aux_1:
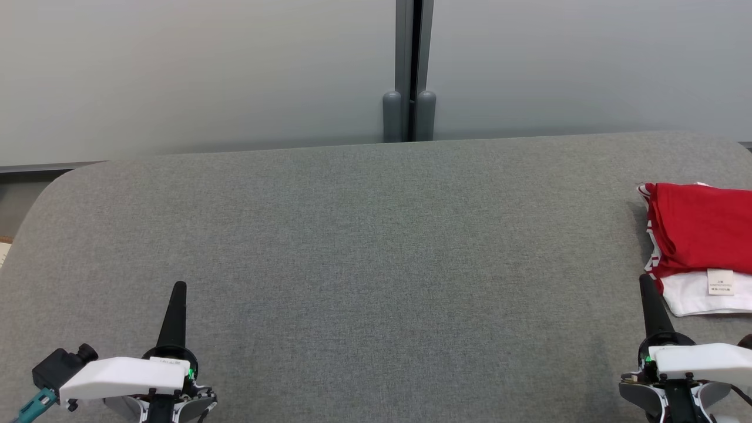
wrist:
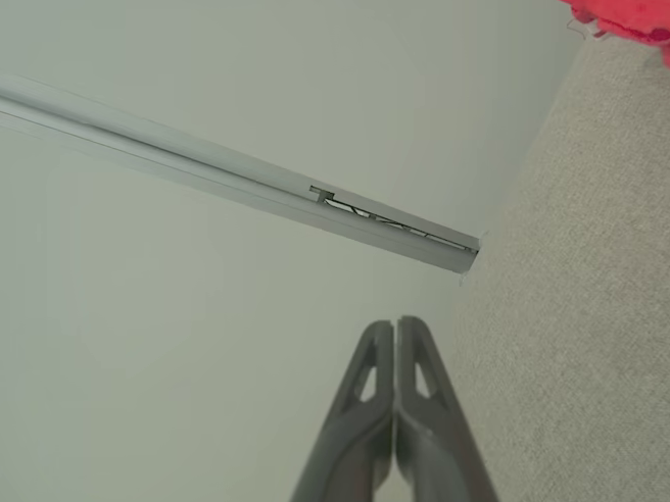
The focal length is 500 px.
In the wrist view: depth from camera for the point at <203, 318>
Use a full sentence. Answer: The point at <203, 318> appears at a camera distance of 79.5 cm.
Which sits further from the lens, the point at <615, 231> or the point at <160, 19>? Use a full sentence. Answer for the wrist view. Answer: Out of the point at <160, 19> and the point at <615, 231>, the one further from the camera is the point at <160, 19>.
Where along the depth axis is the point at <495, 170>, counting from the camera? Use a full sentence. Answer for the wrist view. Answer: The point at <495, 170> has a depth from the camera of 69.2 cm.
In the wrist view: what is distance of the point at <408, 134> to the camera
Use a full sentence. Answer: The camera's distance to the point at <408, 134> comes out to 68.0 cm.
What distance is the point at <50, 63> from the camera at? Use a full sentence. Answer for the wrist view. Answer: The distance from the camera to the point at <50, 63> is 67.0 cm.
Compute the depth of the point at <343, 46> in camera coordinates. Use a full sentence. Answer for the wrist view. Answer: From where the picture was taken, the point at <343, 46> is about 64.4 cm away.
